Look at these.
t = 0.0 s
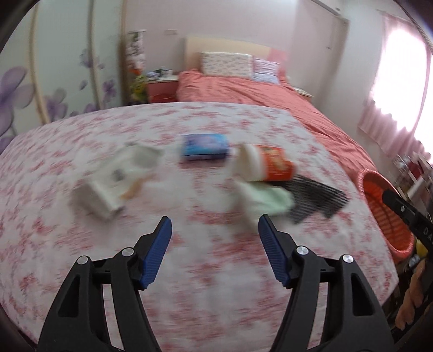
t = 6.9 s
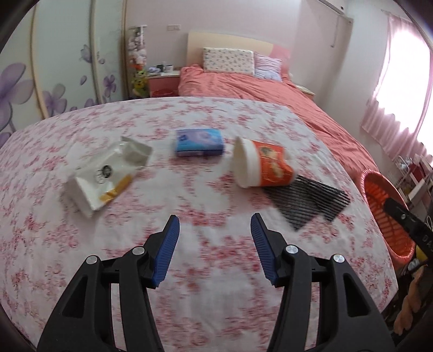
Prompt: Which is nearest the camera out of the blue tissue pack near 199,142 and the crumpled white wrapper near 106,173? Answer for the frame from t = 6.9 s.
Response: The crumpled white wrapper, it seems.

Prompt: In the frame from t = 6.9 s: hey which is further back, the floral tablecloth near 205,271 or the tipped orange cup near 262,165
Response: The tipped orange cup is further away.

